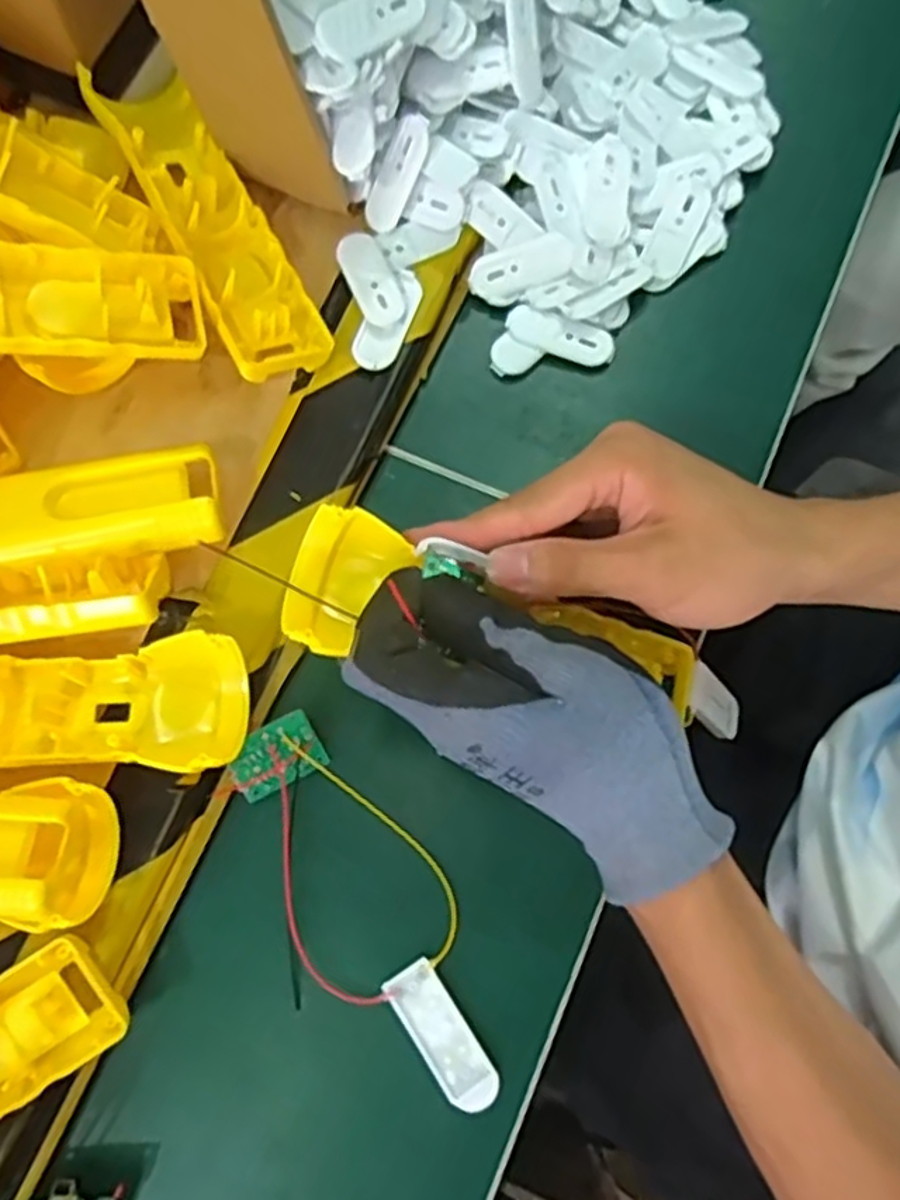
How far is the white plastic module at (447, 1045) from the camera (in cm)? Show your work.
Edge pixels: (403, 969), (487, 1109)
Physical size ~ 6.3 cm
Size in pixels = sqrt((487 - 403)**2 + (1109 - 969)**2) = 163 px
Focal length ~ 860 px
Depth = focal length * physical size / size in pixels = 860 * 6.3 / 163 = 33.2 cm
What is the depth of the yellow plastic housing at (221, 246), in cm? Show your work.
Edge pixels: (84, 69), (261, 383)
Physical size ~ 15.6 cm
Size in pixels = sqrt((261 - 84)**2 + (383 - 69)**2) = 360 px
Depth = focal length * physical size / size in pixels = 860 * 15.6 / 360 = 37.3 cm
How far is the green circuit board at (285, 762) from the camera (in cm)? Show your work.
Edge pixels: (232, 780), (317, 734)
Physical size ~ 3.8 cm
Size in pixels = sqrt((317 - 232)**2 + (780 - 734)**2) = 97 px
Depth = focal length * physical size / size in pixels = 860 * 3.8 / 97 = 33.7 cm
